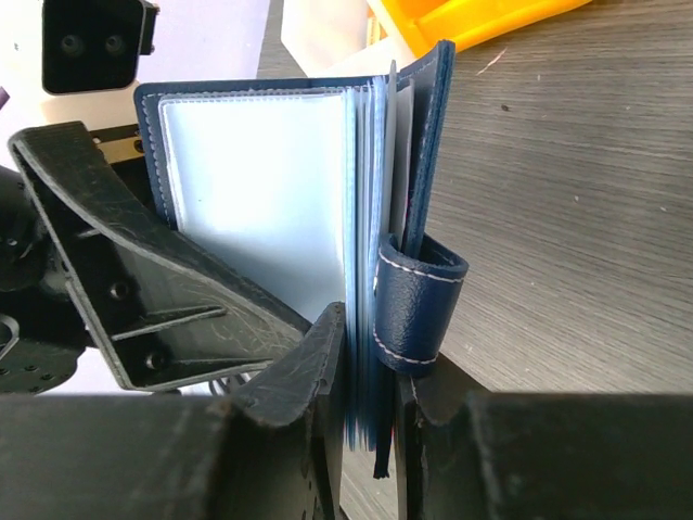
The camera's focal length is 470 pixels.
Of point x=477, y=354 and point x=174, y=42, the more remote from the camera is point x=174, y=42.
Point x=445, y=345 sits 12 inches from the camera.
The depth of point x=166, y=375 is 7 inches.
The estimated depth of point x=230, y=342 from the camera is 7 inches.
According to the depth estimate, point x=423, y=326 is 3 inches from the camera.
